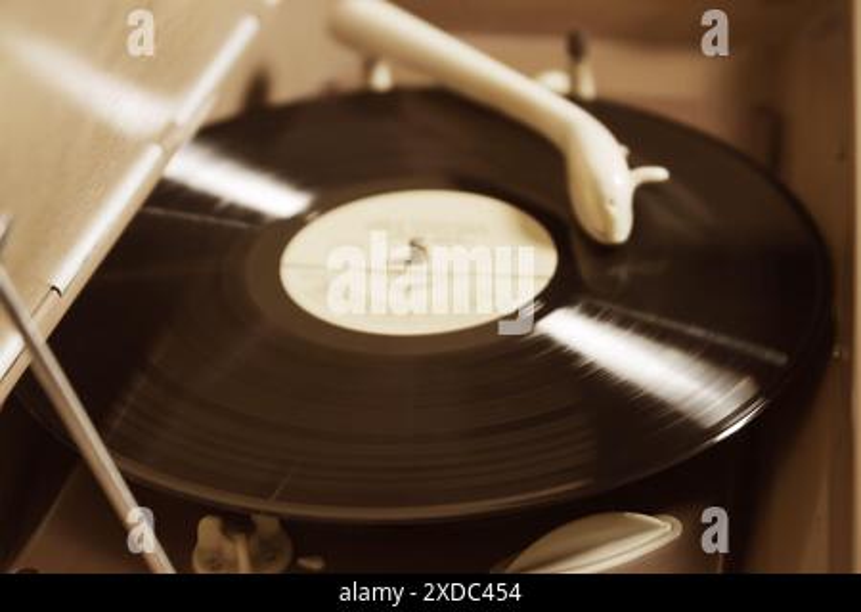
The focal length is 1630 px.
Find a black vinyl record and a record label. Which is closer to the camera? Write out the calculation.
Black vinyl record: pixel (465, 389), depth ~ 54.3 cm
Record label: pixel (418, 262), depth ~ 60.9 cm
Depths: 54.3 < 60.9
Answer: black vinyl record
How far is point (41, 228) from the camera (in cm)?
47.2
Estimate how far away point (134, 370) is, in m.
0.560
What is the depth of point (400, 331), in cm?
57.4
